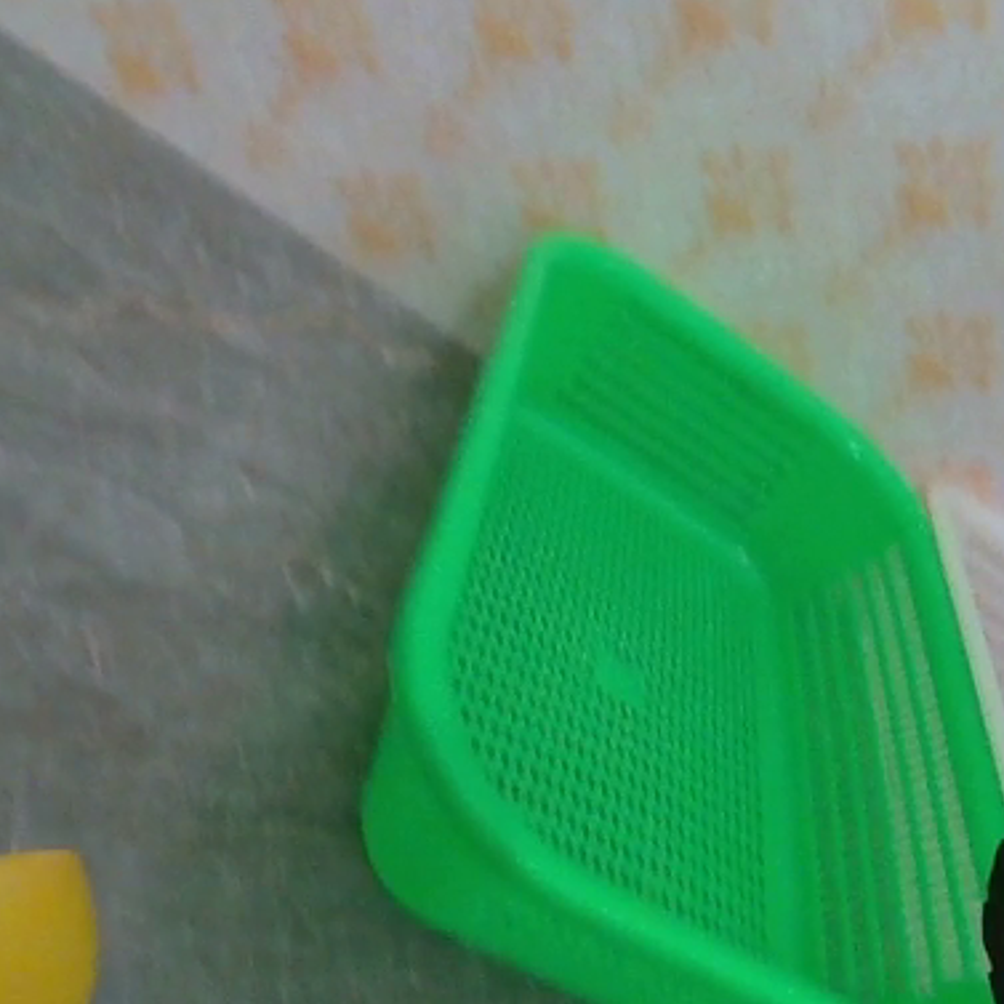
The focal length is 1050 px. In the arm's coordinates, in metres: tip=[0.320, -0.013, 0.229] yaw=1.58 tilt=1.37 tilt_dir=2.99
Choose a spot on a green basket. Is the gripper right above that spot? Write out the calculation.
Green basket: at (464, 560)
Where the gripper would land: below the image
Offset right in the image: about 0.059 m
Offset up in the image: about 0.181 m
Image right, in the arm's axes = (cos(yaw), sin(yaw)) = (cos(1.58), sin(1.58)) = (-0.009, 1.000)
Image up, in the arm's axes = (-sin(yaw), cos(yaw)) = (-1.000, -0.009)
Move = offset right * image right + offset up * image up = 0.059 * (-0.009, 1.000) + 0.181 * (-1.000, -0.009) = (-0.182, 0.057) m
Goal = tip + move = (0.320, -0.013) + (-0.182, 0.057) = (0.138, 0.044) m
Distance to move = sqrt((-0.182)^2 + 0.057^2) = 0.191 m
Lined up (within 0.02 m)? 0.191 >= 0.02, so no
